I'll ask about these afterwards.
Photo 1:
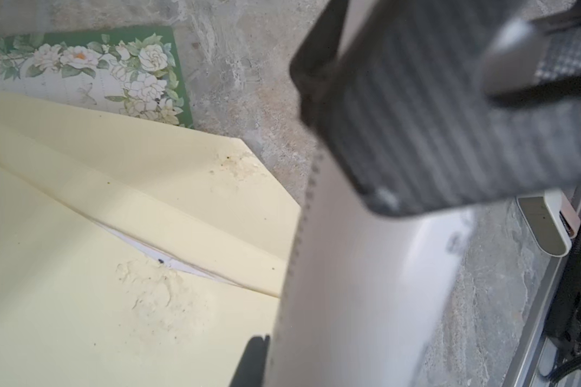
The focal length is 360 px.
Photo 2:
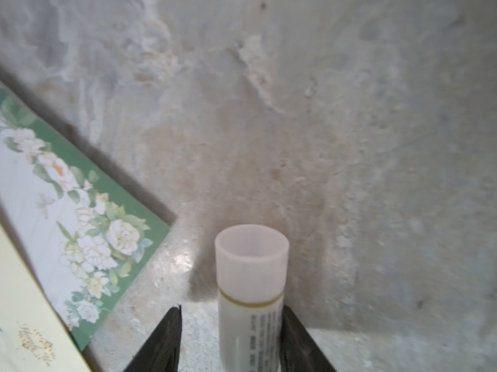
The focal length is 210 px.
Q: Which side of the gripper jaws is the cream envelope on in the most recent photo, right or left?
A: left
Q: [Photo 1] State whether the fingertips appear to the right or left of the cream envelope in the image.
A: right
